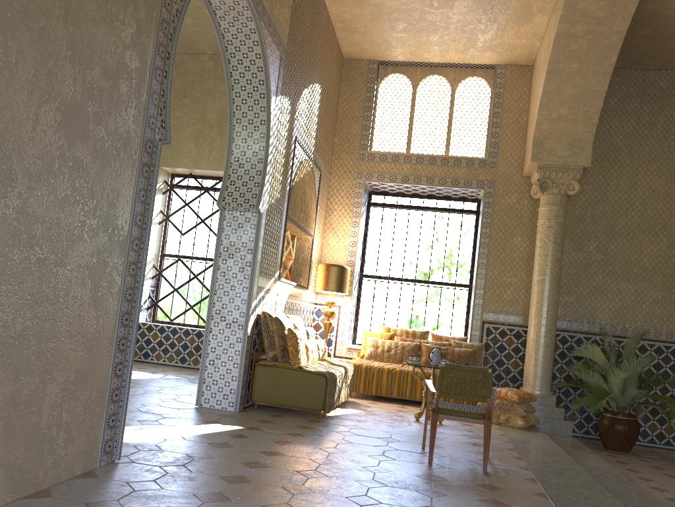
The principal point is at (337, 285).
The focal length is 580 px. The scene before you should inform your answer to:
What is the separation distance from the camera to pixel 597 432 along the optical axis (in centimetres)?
1275

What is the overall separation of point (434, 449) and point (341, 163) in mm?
8279

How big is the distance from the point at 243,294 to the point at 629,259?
8.84 meters

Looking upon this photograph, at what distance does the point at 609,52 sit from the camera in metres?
10.9

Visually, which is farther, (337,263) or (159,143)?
(337,263)

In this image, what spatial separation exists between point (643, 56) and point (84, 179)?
40.8ft

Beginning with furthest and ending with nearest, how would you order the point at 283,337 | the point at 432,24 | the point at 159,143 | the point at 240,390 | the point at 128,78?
the point at 432,24
the point at 283,337
the point at 240,390
the point at 159,143
the point at 128,78

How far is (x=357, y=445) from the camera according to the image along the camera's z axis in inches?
296

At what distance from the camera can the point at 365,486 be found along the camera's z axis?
567 cm

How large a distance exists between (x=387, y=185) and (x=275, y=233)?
489 centimetres

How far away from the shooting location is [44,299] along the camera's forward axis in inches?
171

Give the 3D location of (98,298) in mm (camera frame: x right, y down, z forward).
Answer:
(-2055, 108, 5020)

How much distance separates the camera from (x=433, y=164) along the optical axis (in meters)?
13.8

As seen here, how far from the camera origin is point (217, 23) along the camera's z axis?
27.1 ft

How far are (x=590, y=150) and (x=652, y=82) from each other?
8.90 feet

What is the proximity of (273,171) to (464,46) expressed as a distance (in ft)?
20.6

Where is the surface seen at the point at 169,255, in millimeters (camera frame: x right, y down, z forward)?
(-4414, -797, 15358)

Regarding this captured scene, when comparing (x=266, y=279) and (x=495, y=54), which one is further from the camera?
(x=495, y=54)

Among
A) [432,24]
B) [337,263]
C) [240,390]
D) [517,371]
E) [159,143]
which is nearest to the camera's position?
[159,143]

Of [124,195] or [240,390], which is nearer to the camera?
[124,195]

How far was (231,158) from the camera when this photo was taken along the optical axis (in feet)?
30.4

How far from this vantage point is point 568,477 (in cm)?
709

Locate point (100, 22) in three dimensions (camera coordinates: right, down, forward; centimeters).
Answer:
(-189, -210, 466)
